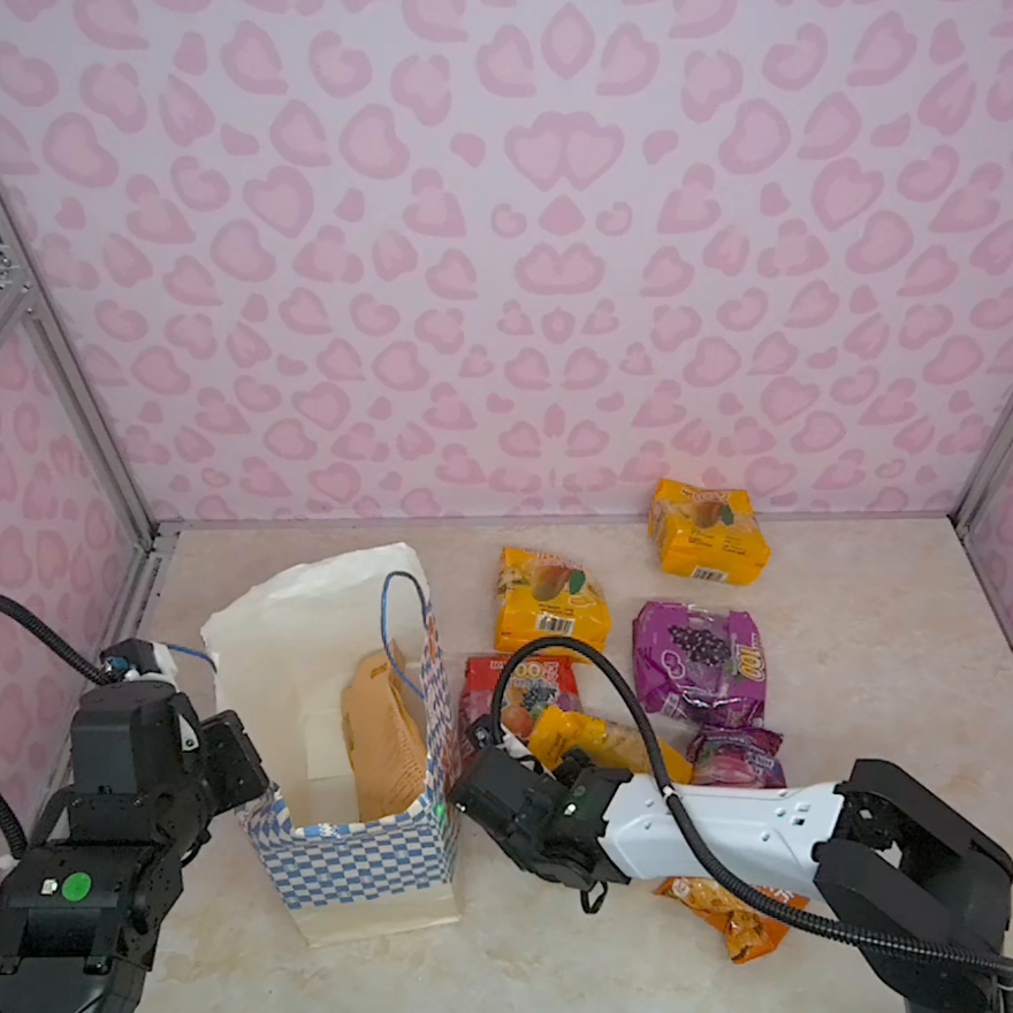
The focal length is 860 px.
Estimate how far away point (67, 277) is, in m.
0.97
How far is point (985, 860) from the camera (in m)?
0.52
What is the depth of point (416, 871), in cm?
75.9
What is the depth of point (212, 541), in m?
1.21
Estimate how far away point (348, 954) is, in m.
0.85
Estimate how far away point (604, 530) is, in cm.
122.8
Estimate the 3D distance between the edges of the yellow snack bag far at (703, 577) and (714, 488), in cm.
14.7
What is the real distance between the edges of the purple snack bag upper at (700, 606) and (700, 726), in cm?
15.3
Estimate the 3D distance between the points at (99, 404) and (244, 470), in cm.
19.5
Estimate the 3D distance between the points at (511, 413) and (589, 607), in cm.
28.0
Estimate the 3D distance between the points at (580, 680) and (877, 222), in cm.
61.3
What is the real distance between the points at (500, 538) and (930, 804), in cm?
77.4
